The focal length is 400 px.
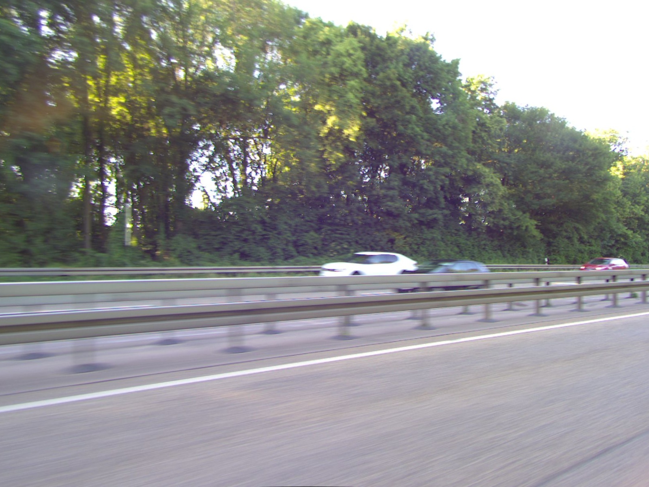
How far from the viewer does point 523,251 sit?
38.5 metres

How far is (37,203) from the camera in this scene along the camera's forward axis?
19584mm

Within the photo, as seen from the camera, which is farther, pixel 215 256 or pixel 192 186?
pixel 192 186

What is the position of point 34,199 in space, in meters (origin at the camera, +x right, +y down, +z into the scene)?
(-14.29, -2.08, 19.21)

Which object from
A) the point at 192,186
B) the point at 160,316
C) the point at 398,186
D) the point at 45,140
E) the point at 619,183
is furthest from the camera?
the point at 619,183

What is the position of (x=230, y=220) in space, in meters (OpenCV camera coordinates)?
(-6.07, -1.46, 25.63)

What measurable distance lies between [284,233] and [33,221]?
1396cm

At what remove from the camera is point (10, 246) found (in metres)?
18.9

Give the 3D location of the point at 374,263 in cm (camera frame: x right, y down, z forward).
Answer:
(223, 85, 1801)

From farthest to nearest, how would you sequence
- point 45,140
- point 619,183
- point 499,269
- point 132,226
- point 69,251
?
point 619,183 → point 132,226 → point 69,251 → point 45,140 → point 499,269

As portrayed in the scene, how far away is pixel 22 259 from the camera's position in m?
19.4

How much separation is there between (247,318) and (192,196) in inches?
1073

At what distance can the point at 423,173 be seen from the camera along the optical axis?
3117 centimetres

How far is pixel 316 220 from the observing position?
29213mm

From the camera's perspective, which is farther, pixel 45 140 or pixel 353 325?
pixel 45 140

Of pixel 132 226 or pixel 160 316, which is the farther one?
pixel 132 226

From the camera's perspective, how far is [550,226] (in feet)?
137

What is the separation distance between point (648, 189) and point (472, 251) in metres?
31.7

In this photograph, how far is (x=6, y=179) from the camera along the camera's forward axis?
685 inches

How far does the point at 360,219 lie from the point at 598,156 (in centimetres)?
2264

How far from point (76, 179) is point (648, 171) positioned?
64259 millimetres

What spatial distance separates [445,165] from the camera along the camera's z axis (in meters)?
30.1

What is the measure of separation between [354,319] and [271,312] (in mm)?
4152
